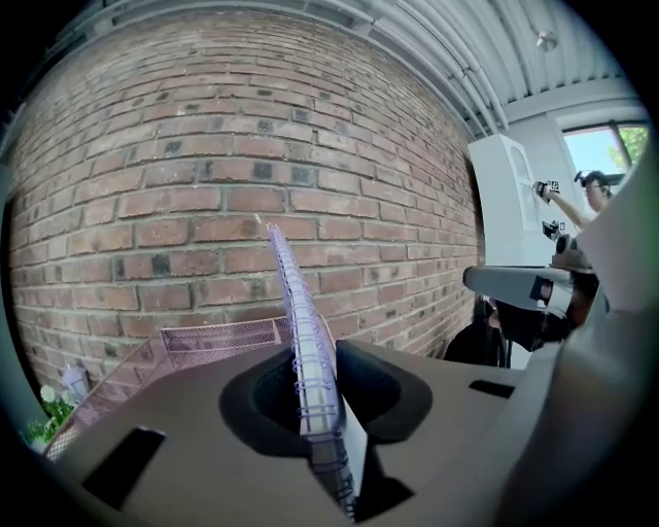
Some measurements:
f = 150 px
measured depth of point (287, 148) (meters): 0.288
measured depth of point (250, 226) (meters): 0.269
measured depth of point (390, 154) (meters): 0.419
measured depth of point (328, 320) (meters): 0.346
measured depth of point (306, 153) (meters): 0.306
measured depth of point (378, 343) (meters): 0.418
